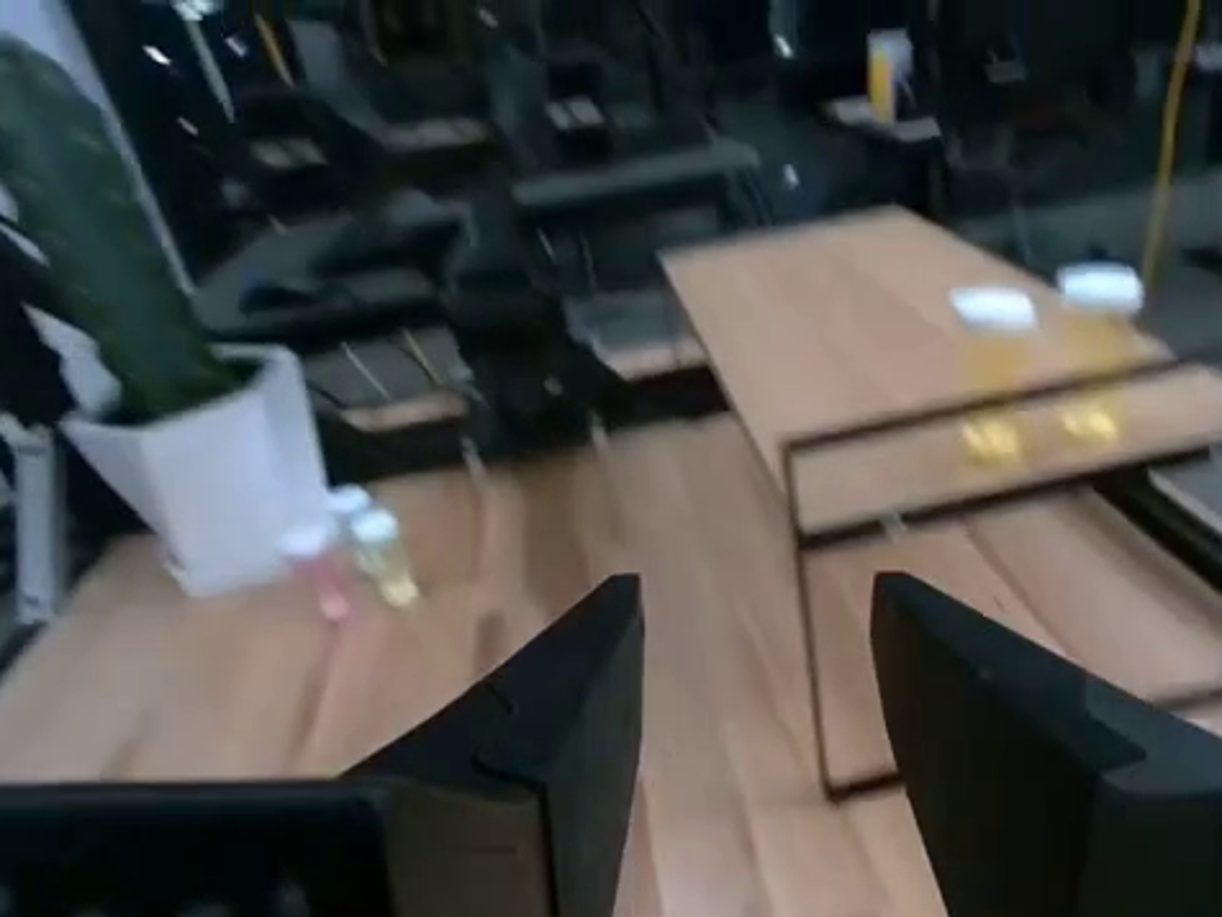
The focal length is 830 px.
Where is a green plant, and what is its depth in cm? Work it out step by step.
Location: (50, 150)
Opposite edges: (43, 248), (139, 199)
Size in the image = √((139 - 43)² + (248 - 199)²) = 108 px
Real size ≈ 5.9 cm
Depth = focal length × real size / size in the image = 830 × 5.9 / 108 = 45.3 cm
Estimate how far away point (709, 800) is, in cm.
37.3
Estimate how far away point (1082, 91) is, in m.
2.109
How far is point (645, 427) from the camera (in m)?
0.716
